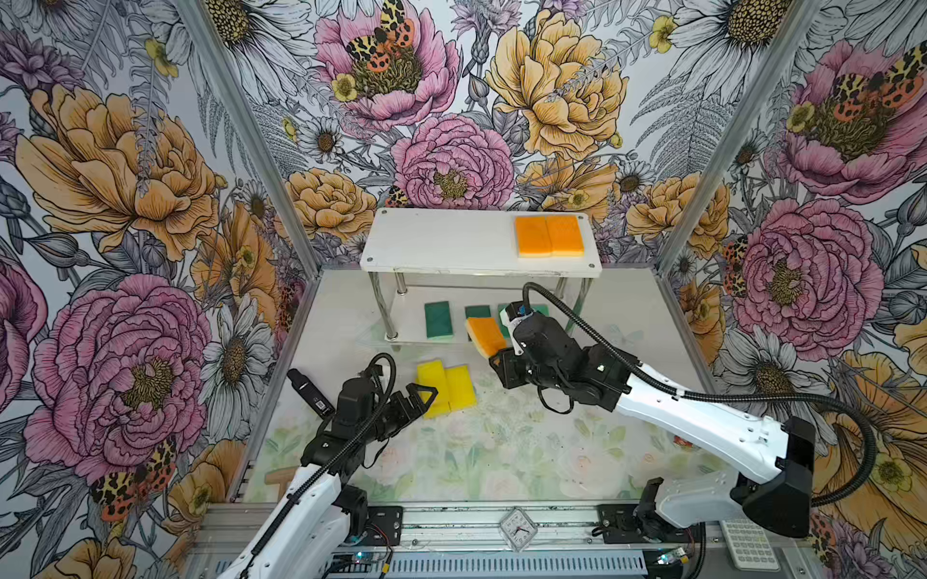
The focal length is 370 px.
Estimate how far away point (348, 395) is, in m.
0.62
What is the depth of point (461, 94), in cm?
87.5
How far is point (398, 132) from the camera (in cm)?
94.4
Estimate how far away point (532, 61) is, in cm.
82.7
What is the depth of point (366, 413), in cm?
64.8
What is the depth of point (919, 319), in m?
0.56
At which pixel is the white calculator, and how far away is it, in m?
(744, 544), 0.717 m
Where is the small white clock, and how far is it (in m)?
(516, 528), 0.735 m
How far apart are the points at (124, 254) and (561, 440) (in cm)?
92.0
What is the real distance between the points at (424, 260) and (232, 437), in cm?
62.1
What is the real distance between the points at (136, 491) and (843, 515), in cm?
124.6
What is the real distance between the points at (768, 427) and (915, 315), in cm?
38.3
